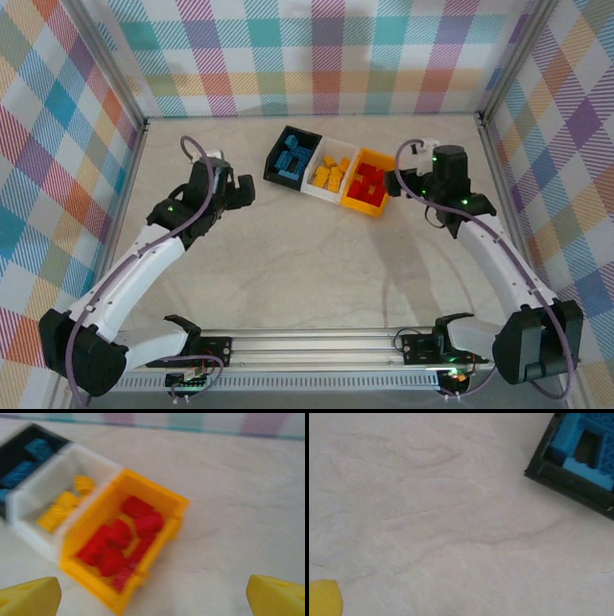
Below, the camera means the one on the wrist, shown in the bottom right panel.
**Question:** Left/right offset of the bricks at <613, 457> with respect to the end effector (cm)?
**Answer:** right by 17.6 cm

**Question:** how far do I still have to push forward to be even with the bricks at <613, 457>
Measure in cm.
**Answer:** approximately 26.8 cm

